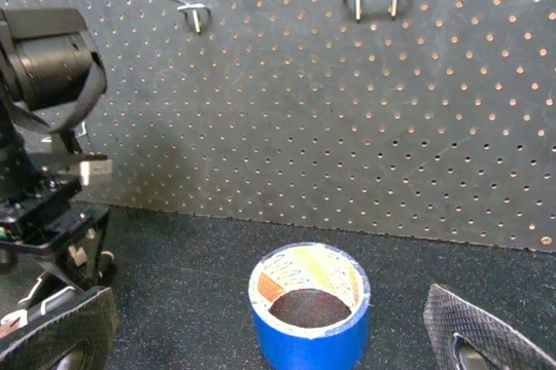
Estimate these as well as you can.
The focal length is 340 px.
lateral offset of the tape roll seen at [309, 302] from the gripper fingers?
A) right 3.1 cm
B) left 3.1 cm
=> A
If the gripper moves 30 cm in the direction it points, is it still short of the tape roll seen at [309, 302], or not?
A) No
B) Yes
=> A
